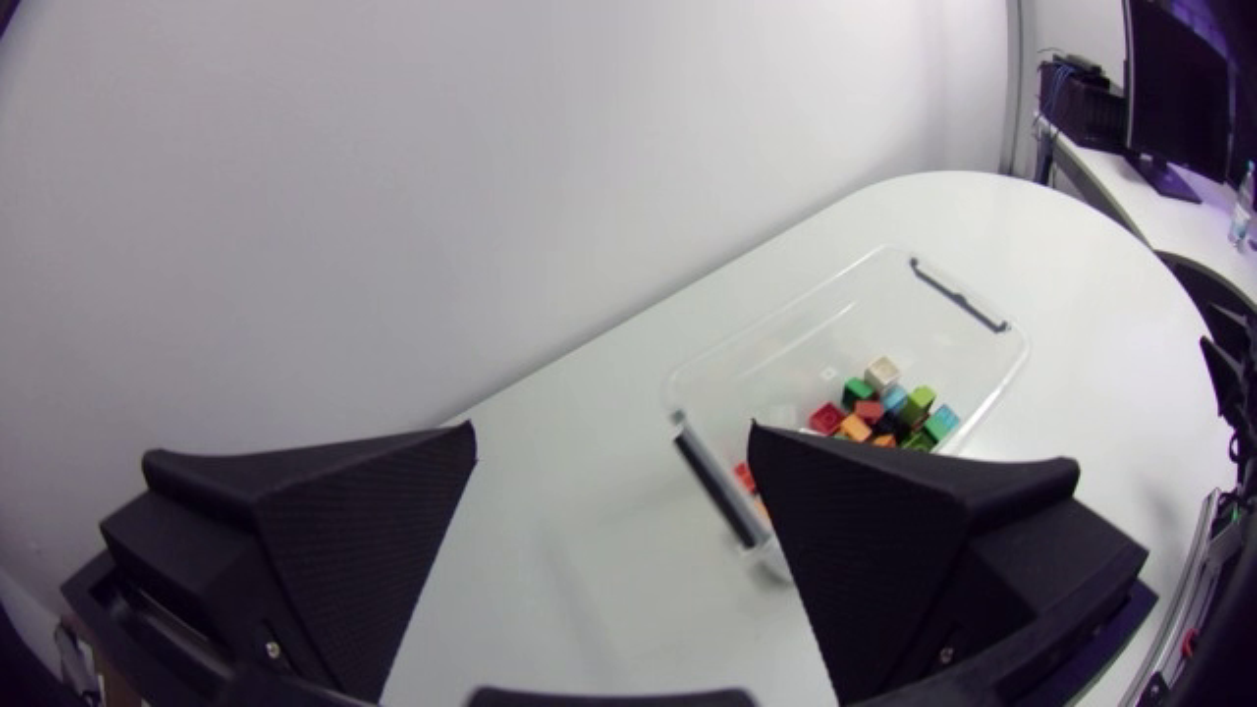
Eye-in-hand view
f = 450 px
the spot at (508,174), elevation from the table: 27 centimetres
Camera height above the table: 43 centimetres
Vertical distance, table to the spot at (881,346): 6 centimetres
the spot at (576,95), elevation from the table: 33 centimetres
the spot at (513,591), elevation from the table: 0 centimetres
